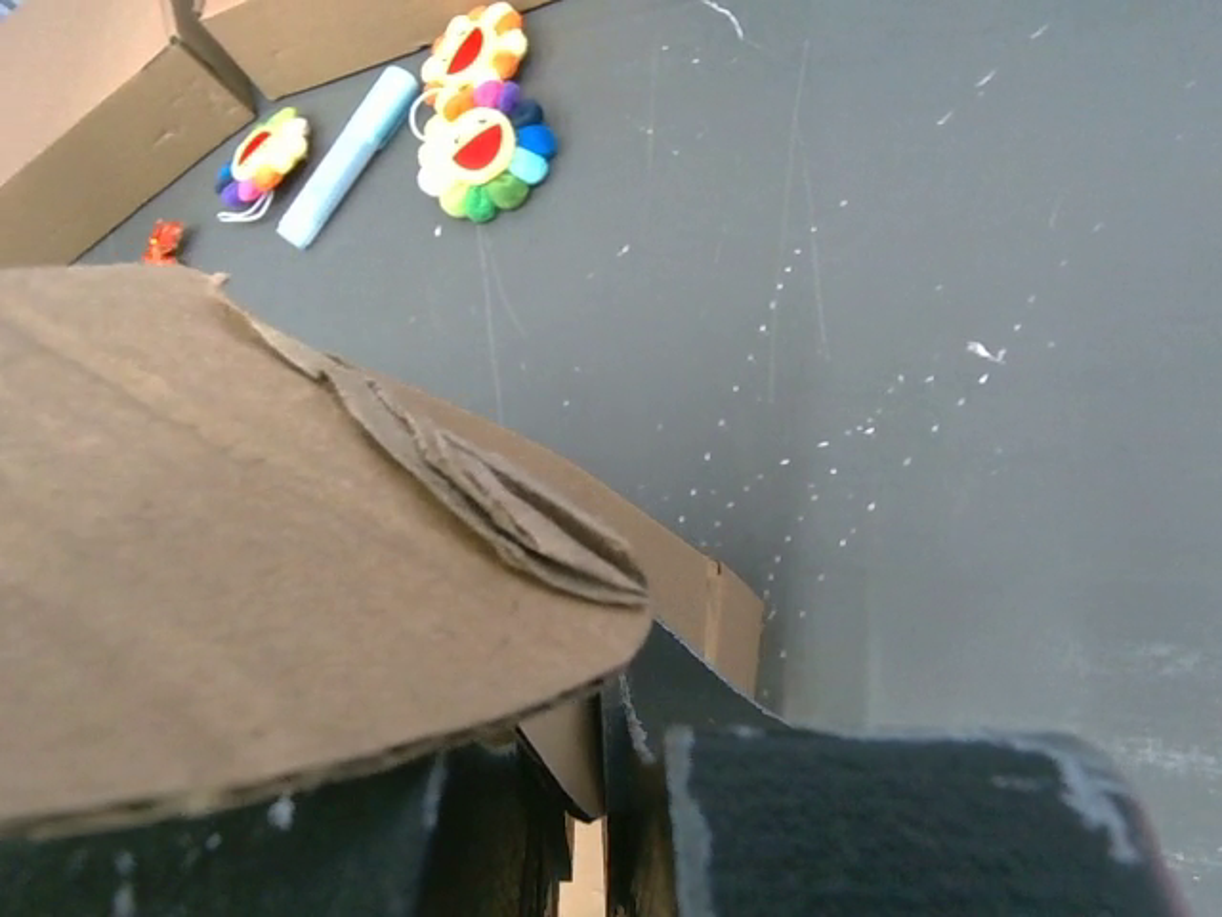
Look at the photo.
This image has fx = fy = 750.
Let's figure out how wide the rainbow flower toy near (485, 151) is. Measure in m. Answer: 0.072 metres.
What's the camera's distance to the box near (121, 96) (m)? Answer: 0.457 metres.
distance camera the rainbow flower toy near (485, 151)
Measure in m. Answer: 0.373 metres.
